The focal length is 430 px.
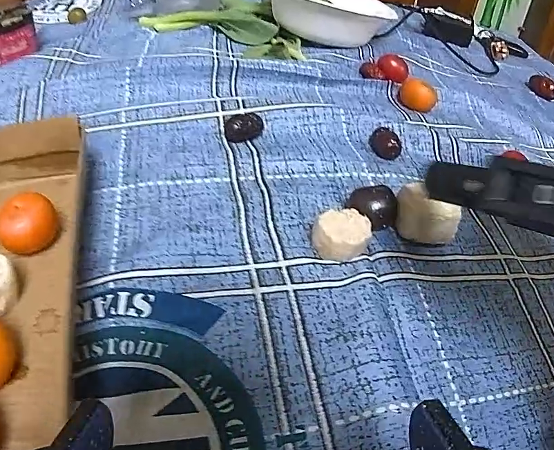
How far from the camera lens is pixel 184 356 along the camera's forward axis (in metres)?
0.170

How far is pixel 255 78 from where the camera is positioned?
0.341 meters

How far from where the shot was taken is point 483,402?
17.0cm

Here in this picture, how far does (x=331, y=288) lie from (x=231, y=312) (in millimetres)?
52

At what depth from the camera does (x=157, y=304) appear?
0.614ft

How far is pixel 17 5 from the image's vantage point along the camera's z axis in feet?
1.093

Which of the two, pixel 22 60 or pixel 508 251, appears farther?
pixel 22 60

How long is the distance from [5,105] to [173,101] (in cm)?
14.1

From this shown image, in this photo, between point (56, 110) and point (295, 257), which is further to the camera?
point (56, 110)

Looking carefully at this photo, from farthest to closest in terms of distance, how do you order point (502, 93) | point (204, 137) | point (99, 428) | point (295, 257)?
1. point (502, 93)
2. point (204, 137)
3. point (295, 257)
4. point (99, 428)

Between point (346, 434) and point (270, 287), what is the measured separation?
79 mm

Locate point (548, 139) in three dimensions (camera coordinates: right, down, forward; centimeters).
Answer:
(27.7, -9.8, 36.9)

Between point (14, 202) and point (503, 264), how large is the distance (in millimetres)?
279

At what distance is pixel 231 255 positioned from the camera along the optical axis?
0.705 ft

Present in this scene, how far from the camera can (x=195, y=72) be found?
1.123 feet

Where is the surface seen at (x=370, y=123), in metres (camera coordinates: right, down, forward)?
(0.070, -0.078, 0.311)

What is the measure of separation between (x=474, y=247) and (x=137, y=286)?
0.196 metres

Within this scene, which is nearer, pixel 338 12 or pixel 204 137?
pixel 204 137

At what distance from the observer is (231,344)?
178mm

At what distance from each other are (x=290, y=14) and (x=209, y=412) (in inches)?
15.22

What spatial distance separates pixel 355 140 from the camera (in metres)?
0.304

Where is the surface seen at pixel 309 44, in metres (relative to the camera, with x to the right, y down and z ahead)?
(0.035, -0.198, 0.433)

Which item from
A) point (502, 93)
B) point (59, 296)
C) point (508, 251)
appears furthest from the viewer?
point (502, 93)
